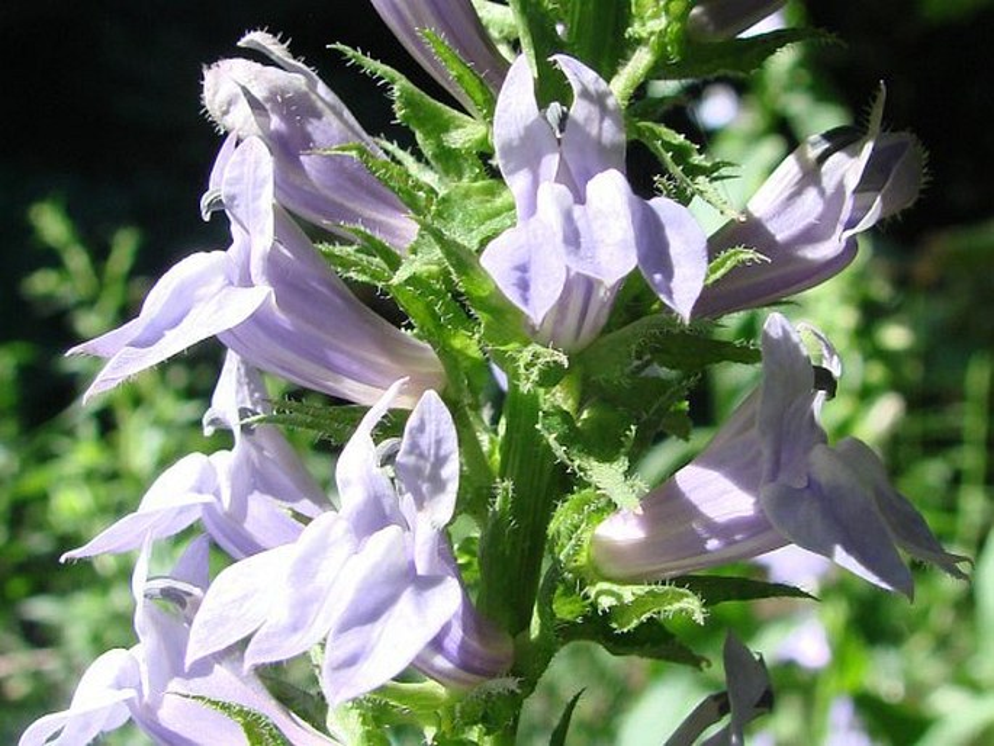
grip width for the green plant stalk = 0.004 m
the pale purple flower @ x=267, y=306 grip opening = 0.015 m
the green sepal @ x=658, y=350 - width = 0.004 m
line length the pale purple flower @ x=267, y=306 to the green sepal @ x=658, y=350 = 0.029 m
